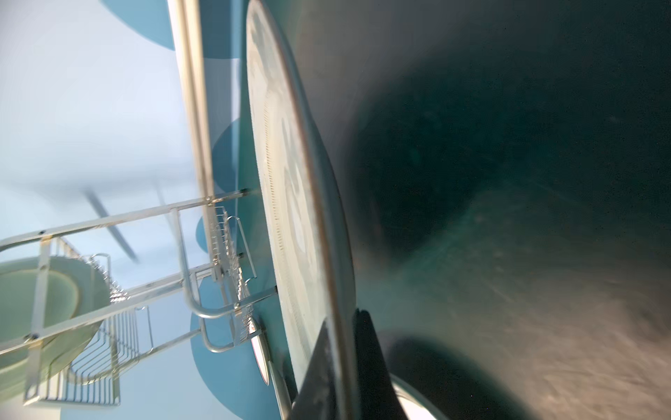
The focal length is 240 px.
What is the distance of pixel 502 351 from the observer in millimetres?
119

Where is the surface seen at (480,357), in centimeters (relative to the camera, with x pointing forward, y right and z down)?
(13.0, 7.9, 8.6)

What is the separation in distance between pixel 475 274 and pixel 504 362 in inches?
1.65

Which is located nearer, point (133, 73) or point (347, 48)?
point (347, 48)

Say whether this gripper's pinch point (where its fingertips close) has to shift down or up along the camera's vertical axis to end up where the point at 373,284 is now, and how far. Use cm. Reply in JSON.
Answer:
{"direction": "down", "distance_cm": 2.3}

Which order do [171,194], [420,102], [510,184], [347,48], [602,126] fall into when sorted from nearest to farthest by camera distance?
[602,126], [510,184], [420,102], [347,48], [171,194]

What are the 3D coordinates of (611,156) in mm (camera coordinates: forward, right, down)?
(78, 91, -11)

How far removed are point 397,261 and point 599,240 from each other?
0.344ft

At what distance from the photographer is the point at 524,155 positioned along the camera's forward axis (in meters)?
0.098

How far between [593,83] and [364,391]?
115 mm

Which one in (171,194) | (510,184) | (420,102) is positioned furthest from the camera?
(171,194)

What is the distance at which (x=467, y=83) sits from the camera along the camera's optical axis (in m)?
0.111

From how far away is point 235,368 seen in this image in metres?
0.794

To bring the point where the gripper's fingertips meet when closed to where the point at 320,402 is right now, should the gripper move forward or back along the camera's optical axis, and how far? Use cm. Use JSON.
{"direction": "back", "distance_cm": 3.7}

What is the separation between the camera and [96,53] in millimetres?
338

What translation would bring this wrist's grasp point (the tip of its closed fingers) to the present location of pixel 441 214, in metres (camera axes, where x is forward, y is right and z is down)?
(0.041, 0.061, -0.039)

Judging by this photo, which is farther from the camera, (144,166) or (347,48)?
(144,166)

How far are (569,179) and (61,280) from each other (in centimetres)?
62.1

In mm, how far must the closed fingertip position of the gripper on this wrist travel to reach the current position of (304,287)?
69

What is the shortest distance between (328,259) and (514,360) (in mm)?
118

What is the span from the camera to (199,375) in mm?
756

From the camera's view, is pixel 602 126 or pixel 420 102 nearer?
pixel 602 126

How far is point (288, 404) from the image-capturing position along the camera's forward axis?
51.4 centimetres

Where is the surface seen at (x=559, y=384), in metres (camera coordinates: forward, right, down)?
(0.102, 0.096, 0.078)

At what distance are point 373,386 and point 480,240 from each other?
90 millimetres

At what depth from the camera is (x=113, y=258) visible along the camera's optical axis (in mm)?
642

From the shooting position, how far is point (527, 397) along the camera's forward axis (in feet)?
0.371
